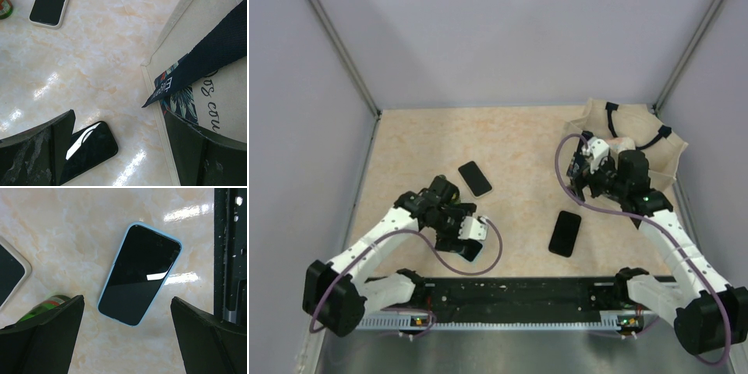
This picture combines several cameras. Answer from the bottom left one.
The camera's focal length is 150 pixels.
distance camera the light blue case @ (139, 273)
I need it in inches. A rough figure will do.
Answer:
8 in or so.
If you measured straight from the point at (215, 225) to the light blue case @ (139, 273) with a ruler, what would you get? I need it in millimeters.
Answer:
My estimate is 110 mm.
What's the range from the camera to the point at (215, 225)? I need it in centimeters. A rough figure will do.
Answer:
Around 18 cm.
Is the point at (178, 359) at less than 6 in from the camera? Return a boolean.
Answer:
false
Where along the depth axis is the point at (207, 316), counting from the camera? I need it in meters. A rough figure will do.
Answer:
I'd say 0.09 m.
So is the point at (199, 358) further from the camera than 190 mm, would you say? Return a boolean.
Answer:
false
